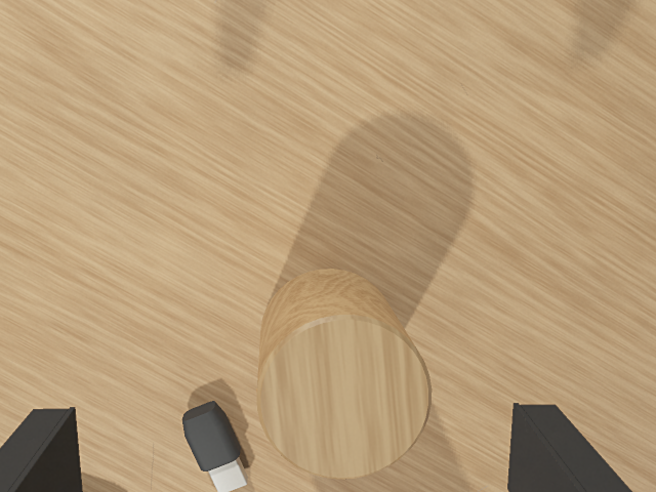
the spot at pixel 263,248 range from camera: 23.3 centimetres
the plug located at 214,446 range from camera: 23.4 centimetres
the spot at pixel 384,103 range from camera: 22.7 centimetres
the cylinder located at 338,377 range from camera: 18.2 centimetres
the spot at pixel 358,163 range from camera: 23.0 centimetres
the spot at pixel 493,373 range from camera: 25.0 centimetres
